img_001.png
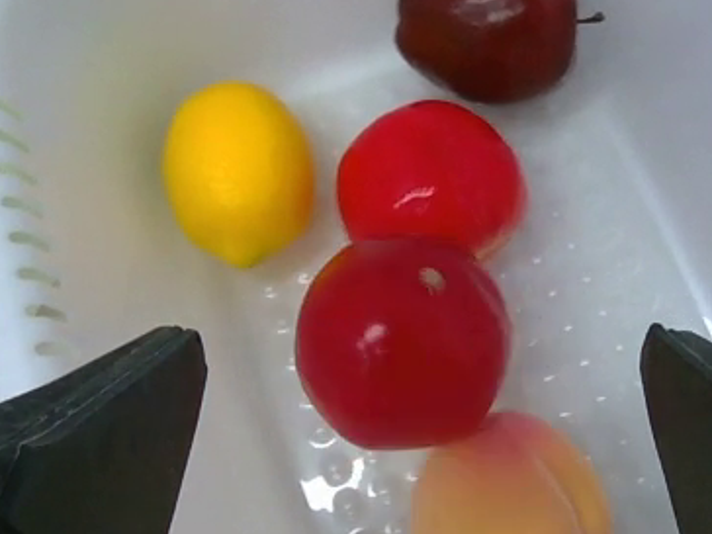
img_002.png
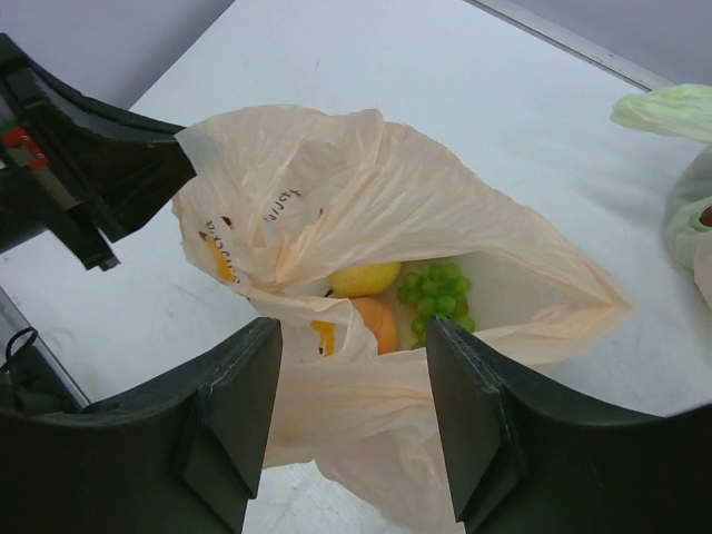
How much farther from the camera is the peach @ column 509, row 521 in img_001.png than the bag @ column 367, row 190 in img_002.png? 39 mm
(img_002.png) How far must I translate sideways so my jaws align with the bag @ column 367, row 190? Right by 10 mm
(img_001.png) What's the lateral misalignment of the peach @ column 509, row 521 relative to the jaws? Right by 34 mm
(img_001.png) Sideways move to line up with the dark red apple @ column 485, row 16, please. Right by 30 mm
